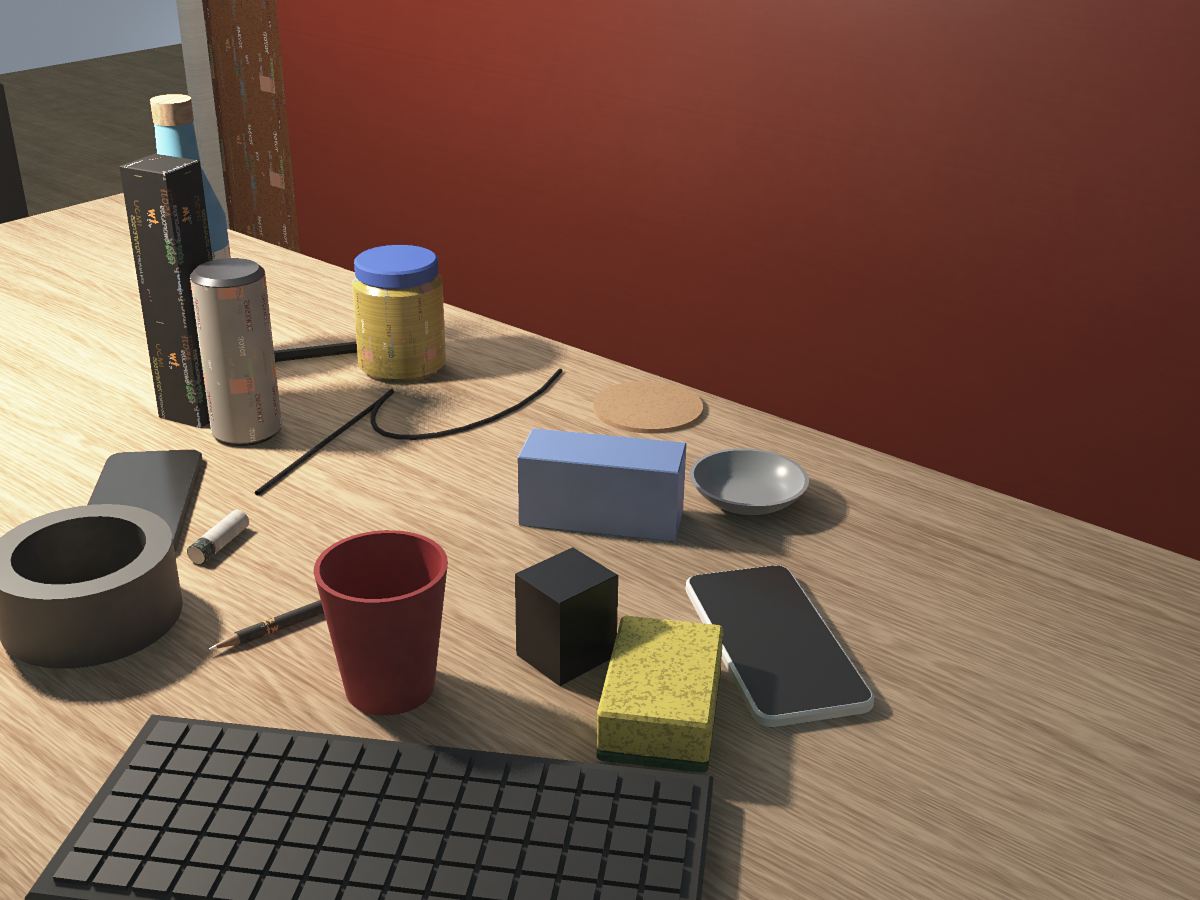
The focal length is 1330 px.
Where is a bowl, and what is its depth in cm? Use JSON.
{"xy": [749, 480], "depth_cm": 96.6}
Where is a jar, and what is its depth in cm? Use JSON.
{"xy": [399, 313], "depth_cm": 108.0}
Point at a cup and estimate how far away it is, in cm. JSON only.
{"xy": [387, 629], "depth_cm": 69.7}
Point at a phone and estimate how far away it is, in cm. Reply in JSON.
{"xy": [779, 647], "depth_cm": 78.0}
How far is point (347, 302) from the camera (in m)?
1.27
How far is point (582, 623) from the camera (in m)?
0.75
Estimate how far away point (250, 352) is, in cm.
97.6
